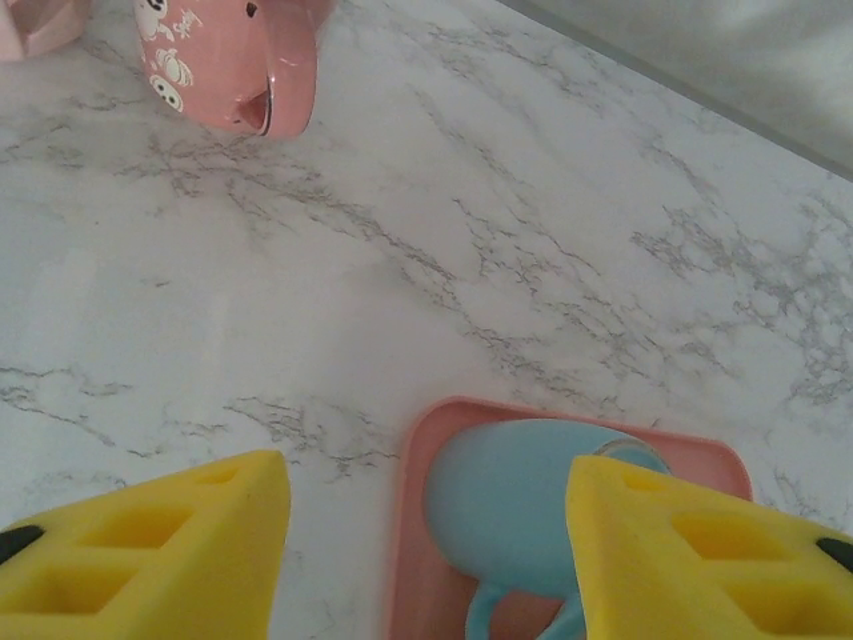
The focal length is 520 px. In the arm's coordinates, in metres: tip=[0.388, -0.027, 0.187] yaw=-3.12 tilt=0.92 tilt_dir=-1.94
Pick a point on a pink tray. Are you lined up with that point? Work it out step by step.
Pink tray: at (431, 594)
Going straight down, the gripper lands at: (265, 480)
Error right in the image ≈ 0.086 m
Error up in the image ≈ -0.053 m
Image right, in the arm's axes = (cos(yaw), sin(yaw)) = (cos(-3.12), sin(-3.12)) = (-1.000, -0.022)
Image up, in the arm's axes = (-sin(yaw), cos(yaw)) = (0.022, -1.000)
Move = error right · image right + error up · image up = 0.086 · (-1.000, -0.022) + (-0.053) · (0.022, -1.000) = (-0.087, 0.051) m
New position = tip + move = (0.388, -0.027) + (-0.087, 0.051) = (0.301, 0.024) m
Distance to move = √((-0.087)² + 0.051²) = 0.101 m
Lined up (within 0.02 m)? 0.101 ≥ 0.02, so no
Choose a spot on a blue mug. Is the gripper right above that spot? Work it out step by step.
Blue mug: at (496, 486)
Going straight down, the gripper lands at: (265, 480)
Error right in the image ≈ 0.090 m
Error up in the image ≈ 0.000 m
Image right, in the arm's axes = (cos(yaw), sin(yaw)) = (cos(-3.12), sin(-3.12)) = (-1.000, -0.022)
Image up, in the arm's axes = (-sin(yaw), cos(yaw)) = (0.022, -1.000)
Move = error right · image right + error up · image up = 0.090 · (-1.000, -0.022) + 0.000 · (0.022, -1.000) = (-0.090, -0.002) m
New position = tip + move = (0.388, -0.027) + (-0.090, -0.002) = (0.298, -0.029) m
Distance to move = √((-0.090)² + (-0.002)²) = 0.090 m
Lined up (within 0.02 m)? 0.090 ≥ 0.02, so no
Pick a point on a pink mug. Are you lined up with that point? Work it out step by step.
Pink mug: at (232, 63)
Going straight down, the gripper lands at: (265, 480)
Error right in the image ≈ -0.043 m
Error up in the image ≈ 0.173 m
Image right, in the arm's axes = (cos(yaw), sin(yaw)) = (cos(-3.12), sin(-3.12)) = (-1.000, -0.022)
Image up, in the arm's axes = (-sin(yaw), cos(yaw)) = (0.022, -1.000)
Move = error right · image right + error up · image up = -0.043 · (-1.000, -0.022) + 0.173 · (0.022, -1.000) = (0.047, -0.172) m
New position = tip + move = (0.388, -0.027) + (0.047, -0.172) = (0.435, -0.199) m
Distance to move = √(0.047² + (-0.172)²) = 0.178 m
Lined up (within 0.02 m)? 0.178 ≥ 0.02, so no
